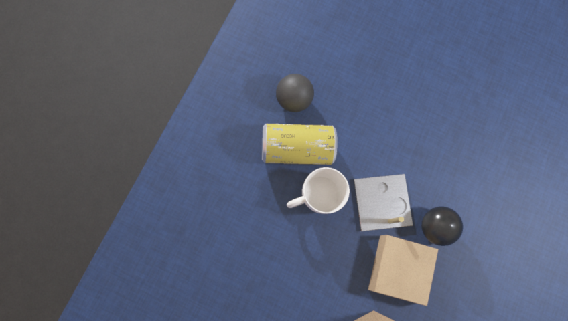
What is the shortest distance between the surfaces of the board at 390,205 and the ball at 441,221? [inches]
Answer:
around 0.6 inches
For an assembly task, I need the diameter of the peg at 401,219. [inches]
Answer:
around 0.3 inches
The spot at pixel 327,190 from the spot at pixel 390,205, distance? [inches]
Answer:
around 4.5 inches
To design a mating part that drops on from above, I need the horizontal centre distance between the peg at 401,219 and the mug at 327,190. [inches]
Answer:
around 5.1 inches
